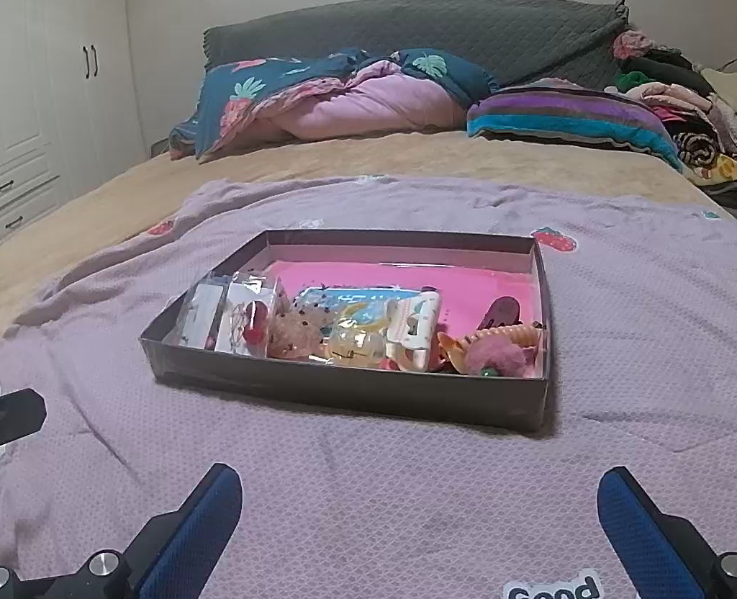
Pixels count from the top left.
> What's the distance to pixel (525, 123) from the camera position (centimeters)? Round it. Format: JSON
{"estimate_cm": 113}
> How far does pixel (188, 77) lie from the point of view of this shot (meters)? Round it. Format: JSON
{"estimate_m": 2.40}
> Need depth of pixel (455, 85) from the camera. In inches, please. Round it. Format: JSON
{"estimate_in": 50}
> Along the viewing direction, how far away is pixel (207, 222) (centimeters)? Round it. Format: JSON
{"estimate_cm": 66}
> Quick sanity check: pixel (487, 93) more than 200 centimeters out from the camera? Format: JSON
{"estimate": false}
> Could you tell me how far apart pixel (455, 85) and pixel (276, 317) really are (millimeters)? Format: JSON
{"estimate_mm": 1212}
